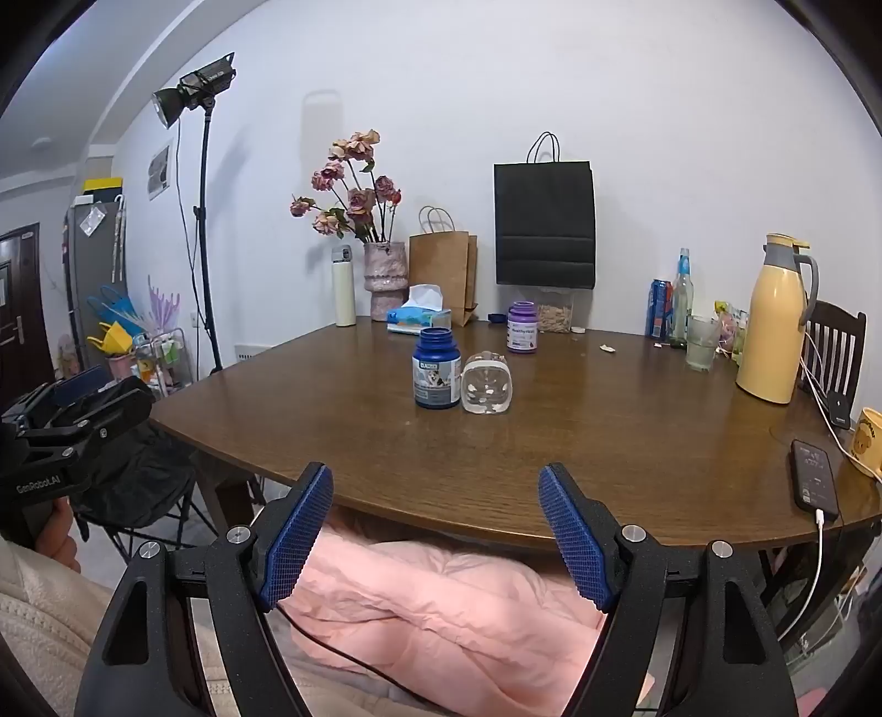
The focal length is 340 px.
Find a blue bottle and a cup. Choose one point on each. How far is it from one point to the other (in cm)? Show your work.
Blue bottle: at (437, 376), depth ≈ 42.6 cm
Cup: at (487, 382), depth ≈ 41.8 cm
Difference across the image ≈ 6.2 cm
Depth difference = 42.6 − 41.8 = 0.8 cm
Distance = √(difference across the image² + depth difference²) = √(6.2² + 0.8²) = 6.3 cm
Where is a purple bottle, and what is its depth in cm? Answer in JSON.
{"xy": [522, 327], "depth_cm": 65.3}
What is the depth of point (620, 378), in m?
0.528
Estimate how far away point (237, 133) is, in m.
1.060
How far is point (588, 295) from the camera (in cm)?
87.2
